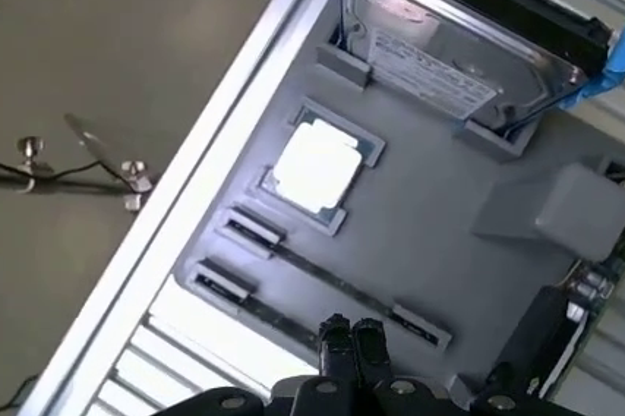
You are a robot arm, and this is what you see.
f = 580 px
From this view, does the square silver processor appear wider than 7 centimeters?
No
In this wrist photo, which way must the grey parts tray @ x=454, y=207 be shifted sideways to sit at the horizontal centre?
left
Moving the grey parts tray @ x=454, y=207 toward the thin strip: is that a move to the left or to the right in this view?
left
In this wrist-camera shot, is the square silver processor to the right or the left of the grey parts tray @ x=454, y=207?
left
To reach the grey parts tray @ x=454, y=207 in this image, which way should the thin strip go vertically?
up
